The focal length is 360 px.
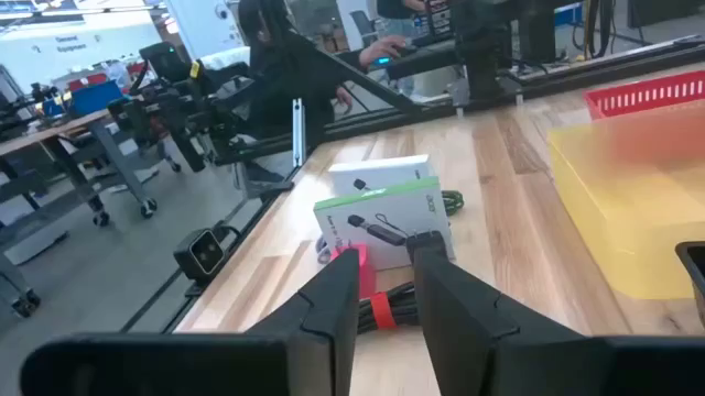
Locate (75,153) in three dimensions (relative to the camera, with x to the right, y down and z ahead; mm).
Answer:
(-1998, -334, 2531)

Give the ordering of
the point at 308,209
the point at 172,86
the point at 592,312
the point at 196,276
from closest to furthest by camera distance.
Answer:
1. the point at 592,312
2. the point at 196,276
3. the point at 308,209
4. the point at 172,86

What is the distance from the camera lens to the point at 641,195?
0.341 m

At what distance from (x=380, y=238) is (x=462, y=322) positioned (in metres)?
0.262

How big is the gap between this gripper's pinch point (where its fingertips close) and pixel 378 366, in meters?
0.190

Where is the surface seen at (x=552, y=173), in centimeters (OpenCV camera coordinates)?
(23.5, -3.2, 42.3)

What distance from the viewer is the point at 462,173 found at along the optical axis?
489 mm

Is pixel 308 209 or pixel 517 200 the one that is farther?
pixel 308 209

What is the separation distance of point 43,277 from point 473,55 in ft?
9.448

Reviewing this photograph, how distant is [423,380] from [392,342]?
0.040 metres

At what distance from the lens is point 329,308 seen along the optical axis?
68 millimetres

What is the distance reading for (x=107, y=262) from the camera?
2.212 meters

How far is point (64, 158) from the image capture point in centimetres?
247.7

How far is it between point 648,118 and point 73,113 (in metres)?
2.504

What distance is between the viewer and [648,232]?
0.699 ft

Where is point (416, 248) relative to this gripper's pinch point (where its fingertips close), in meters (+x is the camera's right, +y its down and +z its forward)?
(0.044, 0.023, 0.201)

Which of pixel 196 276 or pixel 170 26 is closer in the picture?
pixel 196 276

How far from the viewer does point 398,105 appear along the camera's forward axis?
28.94 inches

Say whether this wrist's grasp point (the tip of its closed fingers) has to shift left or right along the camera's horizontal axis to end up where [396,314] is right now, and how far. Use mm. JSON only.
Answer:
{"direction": "right", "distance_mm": 22}

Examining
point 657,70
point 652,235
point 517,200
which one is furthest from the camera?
point 657,70

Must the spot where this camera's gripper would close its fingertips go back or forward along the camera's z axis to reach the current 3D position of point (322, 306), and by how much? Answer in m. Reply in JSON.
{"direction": "back", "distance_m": 0.041}

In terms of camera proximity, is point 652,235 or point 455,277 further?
point 652,235

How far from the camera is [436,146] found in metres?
0.592

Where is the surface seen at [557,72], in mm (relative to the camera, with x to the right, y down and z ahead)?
(393, -247, 684)

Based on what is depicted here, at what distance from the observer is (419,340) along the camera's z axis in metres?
0.275

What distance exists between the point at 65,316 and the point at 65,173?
122.1 centimetres

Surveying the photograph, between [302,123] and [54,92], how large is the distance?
2.222m
